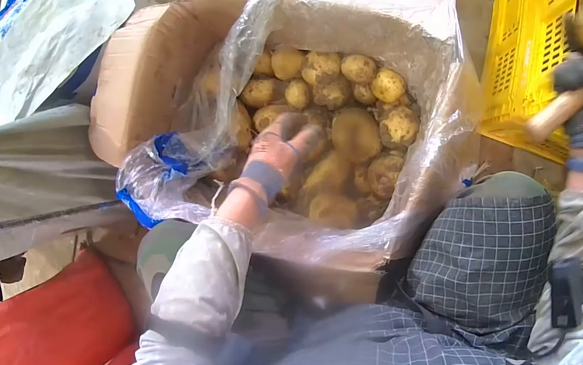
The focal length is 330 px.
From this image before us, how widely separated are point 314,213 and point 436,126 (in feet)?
0.87

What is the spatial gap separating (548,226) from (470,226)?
94 millimetres

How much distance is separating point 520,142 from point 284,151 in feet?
2.03

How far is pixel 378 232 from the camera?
420 mm

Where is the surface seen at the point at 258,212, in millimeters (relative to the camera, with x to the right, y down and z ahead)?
(-39, 35, 387)

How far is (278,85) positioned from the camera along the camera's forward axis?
66.1 centimetres

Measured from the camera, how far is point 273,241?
470mm

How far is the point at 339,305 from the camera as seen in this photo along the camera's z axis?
484mm

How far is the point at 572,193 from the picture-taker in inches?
9.11

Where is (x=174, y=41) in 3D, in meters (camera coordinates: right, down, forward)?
(-0.217, -0.246, 0.526)

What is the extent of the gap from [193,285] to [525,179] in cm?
39.0

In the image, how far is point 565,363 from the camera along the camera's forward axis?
195 mm

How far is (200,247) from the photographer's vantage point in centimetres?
36.1

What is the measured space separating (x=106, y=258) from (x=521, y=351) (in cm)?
106.9

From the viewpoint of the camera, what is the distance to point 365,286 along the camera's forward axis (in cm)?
48.2

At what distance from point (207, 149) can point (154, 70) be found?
0.17 metres

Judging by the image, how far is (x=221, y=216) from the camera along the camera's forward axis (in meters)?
0.37

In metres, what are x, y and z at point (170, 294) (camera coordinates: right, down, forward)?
(-0.138, 0.123, 0.335)
